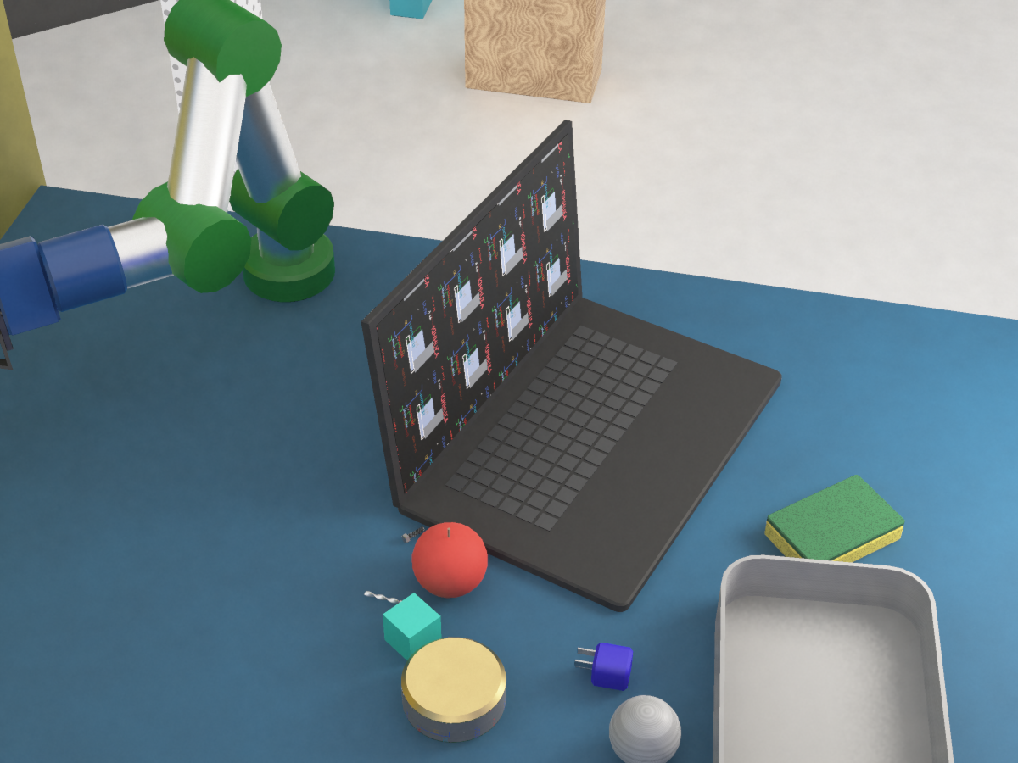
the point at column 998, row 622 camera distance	1.36 meters
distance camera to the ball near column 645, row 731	1.21 meters
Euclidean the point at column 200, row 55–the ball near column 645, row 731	0.72 meters
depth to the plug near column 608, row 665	1.29 meters
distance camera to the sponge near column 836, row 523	1.41 meters
